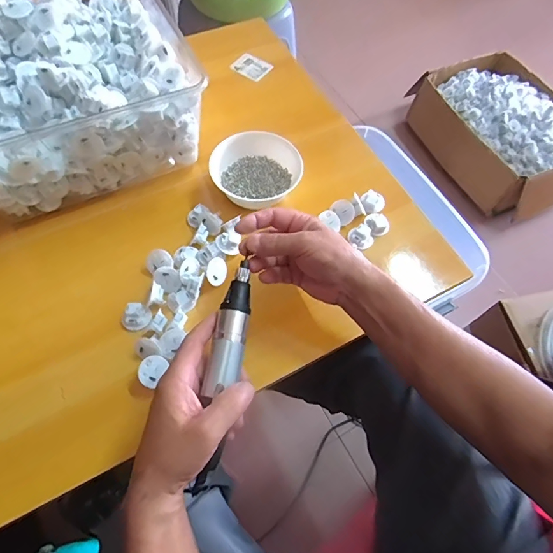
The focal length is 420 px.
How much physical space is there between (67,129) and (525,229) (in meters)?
1.19

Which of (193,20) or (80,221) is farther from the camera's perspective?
(193,20)

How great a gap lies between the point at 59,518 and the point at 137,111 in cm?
78.6

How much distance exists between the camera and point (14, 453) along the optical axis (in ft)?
1.32

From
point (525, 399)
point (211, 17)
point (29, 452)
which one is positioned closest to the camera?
point (525, 399)

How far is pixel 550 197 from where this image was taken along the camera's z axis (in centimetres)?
112.8

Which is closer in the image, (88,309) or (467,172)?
(88,309)

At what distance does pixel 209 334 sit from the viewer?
39.5 cm

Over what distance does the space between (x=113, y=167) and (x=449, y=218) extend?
25.83 inches

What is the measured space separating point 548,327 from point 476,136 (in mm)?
596

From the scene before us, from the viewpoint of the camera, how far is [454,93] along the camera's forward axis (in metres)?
1.14

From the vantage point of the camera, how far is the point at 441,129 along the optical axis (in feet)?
3.77

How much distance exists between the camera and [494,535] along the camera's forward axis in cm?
43.8

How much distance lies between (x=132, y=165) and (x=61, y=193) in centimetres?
9.1

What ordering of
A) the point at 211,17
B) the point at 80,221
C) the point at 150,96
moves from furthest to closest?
the point at 211,17 > the point at 80,221 > the point at 150,96

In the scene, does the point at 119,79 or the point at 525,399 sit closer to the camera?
the point at 525,399

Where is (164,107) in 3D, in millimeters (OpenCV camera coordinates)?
(-126, -190, 470)

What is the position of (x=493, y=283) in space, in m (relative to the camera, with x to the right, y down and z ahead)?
(0.545, 0.017, 1.046)

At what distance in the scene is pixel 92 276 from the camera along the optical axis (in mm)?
538

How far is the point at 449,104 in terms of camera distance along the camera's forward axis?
3.691 ft

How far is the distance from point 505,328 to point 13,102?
0.76 meters

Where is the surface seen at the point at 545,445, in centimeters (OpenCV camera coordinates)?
(22.4, 14.0, 34.6)

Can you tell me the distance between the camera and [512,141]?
1.06 meters
